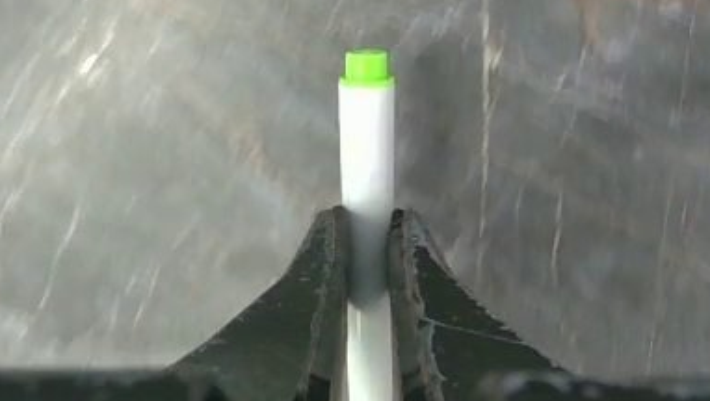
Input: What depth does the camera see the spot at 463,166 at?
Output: 16.9 centimetres
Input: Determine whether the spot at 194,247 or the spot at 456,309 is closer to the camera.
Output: the spot at 456,309
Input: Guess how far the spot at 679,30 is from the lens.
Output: 15.7 centimetres
